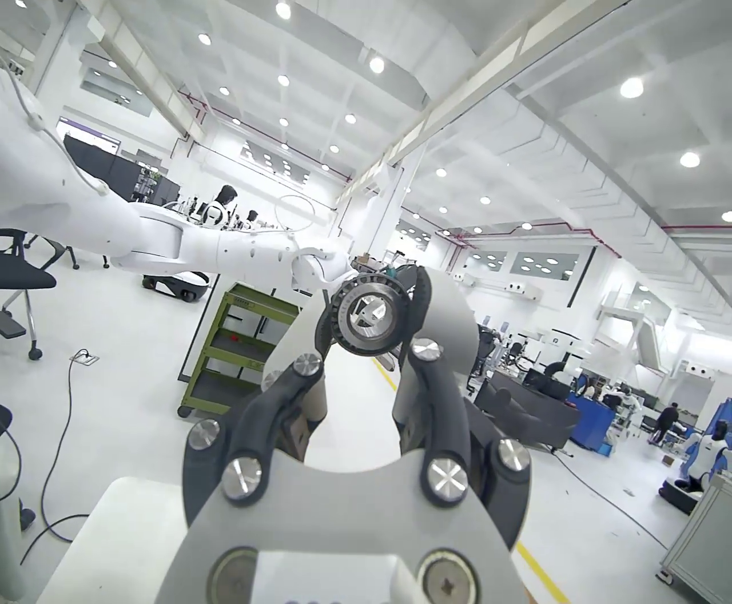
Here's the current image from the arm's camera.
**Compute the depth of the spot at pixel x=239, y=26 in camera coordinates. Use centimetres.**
410.6 centimetres.

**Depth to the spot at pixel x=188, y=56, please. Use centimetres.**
527.1 centimetres.

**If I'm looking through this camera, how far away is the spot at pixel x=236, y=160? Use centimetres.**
678.4 centimetres.

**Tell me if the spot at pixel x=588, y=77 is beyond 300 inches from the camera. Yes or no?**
No.

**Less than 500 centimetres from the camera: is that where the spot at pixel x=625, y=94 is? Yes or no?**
Yes.

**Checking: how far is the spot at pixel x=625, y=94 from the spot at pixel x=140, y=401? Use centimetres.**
516.9 centimetres.

